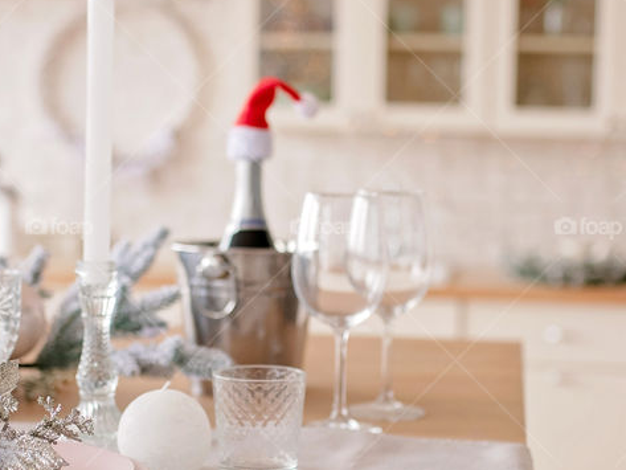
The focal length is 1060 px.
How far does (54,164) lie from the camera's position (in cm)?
338

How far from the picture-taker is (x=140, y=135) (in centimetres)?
332

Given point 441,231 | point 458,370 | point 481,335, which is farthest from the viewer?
point 441,231

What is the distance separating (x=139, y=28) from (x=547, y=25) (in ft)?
4.09

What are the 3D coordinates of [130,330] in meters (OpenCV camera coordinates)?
(-0.20, 0.11, 1.18)

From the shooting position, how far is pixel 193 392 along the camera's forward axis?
1169 millimetres

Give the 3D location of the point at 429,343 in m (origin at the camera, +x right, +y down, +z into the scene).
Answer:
(0.17, 0.16, 1.54)

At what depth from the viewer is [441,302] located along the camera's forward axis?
2.78 m

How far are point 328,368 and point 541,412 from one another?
148 centimetres

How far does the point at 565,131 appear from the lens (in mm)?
2917

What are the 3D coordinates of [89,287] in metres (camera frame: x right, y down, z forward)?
(-0.19, 0.05, 0.90)

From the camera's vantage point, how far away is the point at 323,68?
3.00 metres

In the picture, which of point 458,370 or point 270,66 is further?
point 270,66

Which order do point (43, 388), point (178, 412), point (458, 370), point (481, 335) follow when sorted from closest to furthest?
1. point (178, 412)
2. point (43, 388)
3. point (458, 370)
4. point (481, 335)

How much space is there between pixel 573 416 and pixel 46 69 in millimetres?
1928

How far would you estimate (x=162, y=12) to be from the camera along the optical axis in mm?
3287

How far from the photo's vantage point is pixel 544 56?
2942mm

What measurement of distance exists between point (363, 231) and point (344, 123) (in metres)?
1.95

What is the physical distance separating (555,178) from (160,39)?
4.21 ft

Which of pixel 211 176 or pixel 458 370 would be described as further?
pixel 211 176

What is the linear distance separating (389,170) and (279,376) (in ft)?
7.84

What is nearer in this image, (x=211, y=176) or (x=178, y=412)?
(x=178, y=412)

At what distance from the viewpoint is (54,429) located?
0.74 metres
